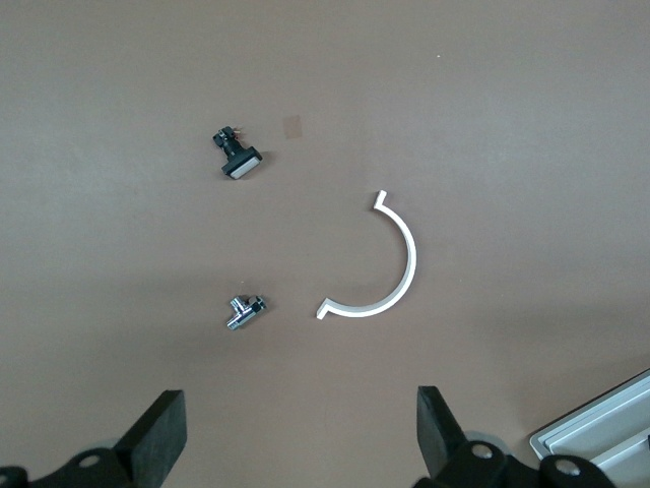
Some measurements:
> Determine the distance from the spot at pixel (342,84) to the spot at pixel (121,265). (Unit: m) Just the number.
0.398
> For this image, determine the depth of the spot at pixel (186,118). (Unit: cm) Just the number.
53.4
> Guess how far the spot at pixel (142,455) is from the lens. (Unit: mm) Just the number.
117
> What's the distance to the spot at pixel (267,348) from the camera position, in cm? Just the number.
56.5
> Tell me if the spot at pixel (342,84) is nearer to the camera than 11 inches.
no
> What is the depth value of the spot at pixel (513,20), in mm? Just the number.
520
